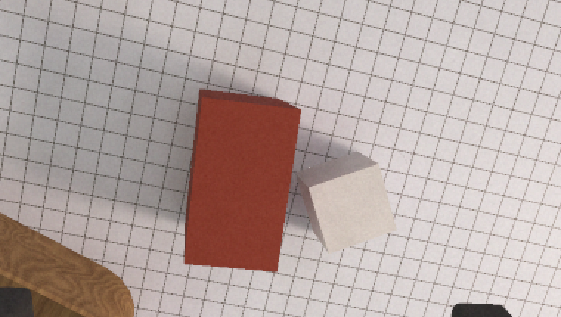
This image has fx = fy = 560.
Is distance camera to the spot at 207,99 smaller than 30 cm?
yes

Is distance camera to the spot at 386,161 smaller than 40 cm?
yes

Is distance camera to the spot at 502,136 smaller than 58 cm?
yes

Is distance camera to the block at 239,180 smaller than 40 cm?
yes

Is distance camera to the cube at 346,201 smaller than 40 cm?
yes

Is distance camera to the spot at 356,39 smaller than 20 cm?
no

